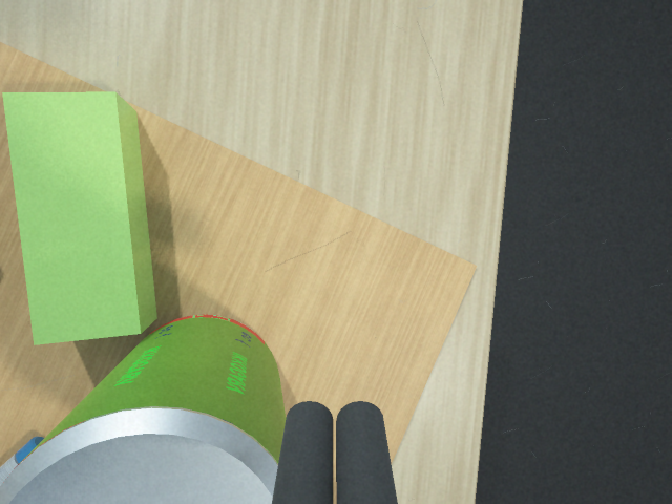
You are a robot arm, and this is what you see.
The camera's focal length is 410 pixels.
### Which is closer, the block at <81, 214> or the can at <167, 425>, to the gripper fingertips?
a: the block
b: the can
b: the can

### wrist cam says up or down from the gripper axis for the surface at <38, 211>?
a: up
b: down
a: up

### Required end-effector translation to the surface at <103, 48>?
a: right: 0.105 m / down: 0.101 m / forward: 0.125 m
b: left: 0.105 m / down: 0.101 m / forward: 0.125 m
c: left: 0.105 m / up: 0.101 m / forward: 0.125 m
d: right: 0.105 m / up: 0.101 m / forward: 0.125 m
c: left: 0.105 m / up: 0.101 m / forward: 0.125 m

### What is the current distance between the fingertips and the surface at <404, 281>?
a: 0.035 m
b: 0.253 m
c: 0.131 m
d: 0.068 m
c: 0.131 m

### 0.2 m forward along the gripper axis — would that still leave it short of the surface at <38, 211>?
a: Yes
b: No
b: No

### Should the jaws be shifted right to match up with the surface at <38, 211>?
a: Yes
b: No
b: No

